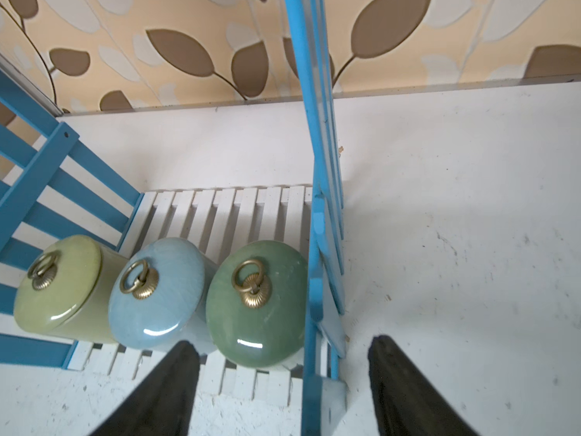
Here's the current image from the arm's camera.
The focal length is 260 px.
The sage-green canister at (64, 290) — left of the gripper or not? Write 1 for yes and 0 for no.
1
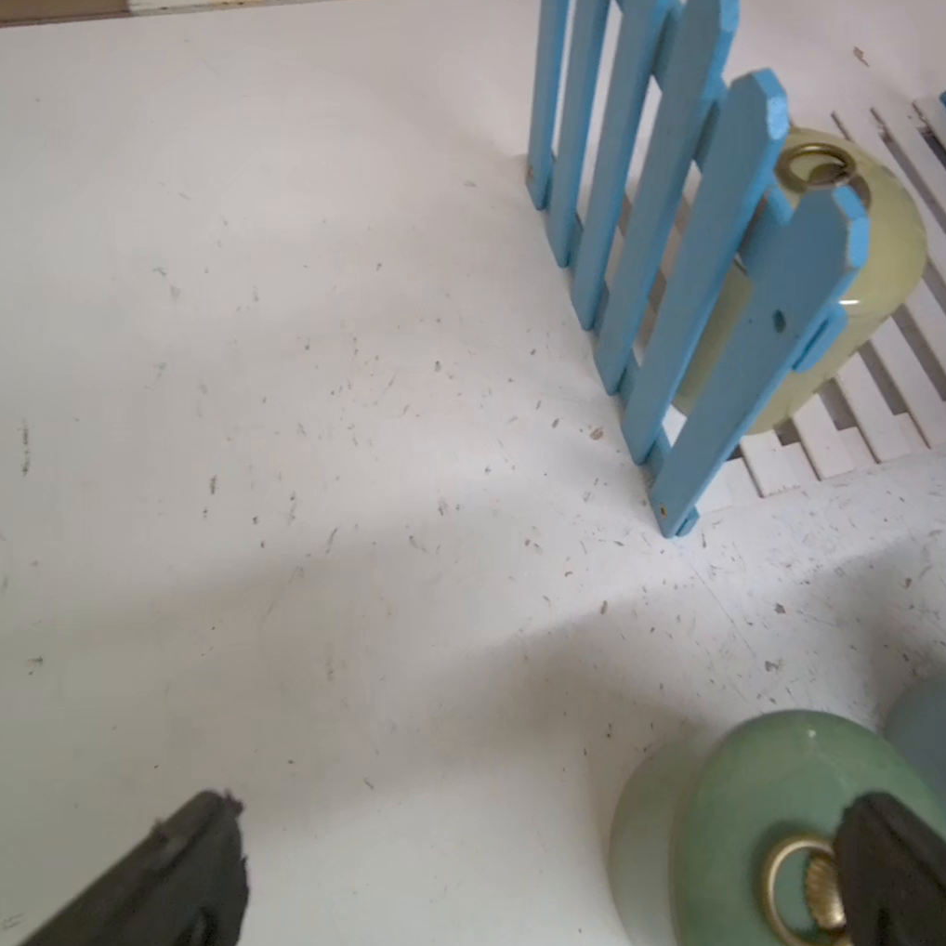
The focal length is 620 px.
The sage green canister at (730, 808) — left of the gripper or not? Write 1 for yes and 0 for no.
0
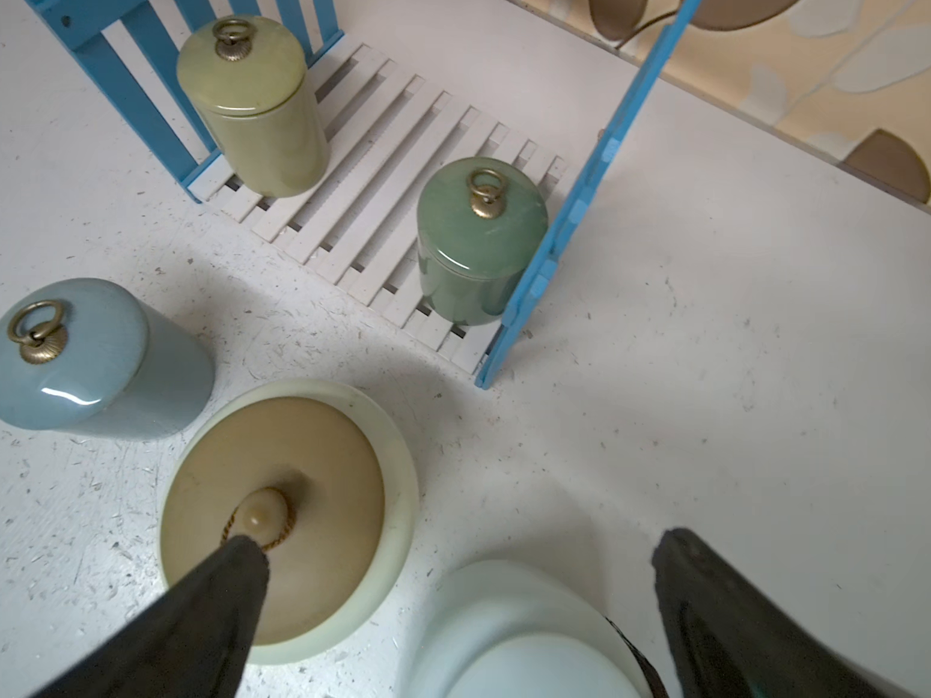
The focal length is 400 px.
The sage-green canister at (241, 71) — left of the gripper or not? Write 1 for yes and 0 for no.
1
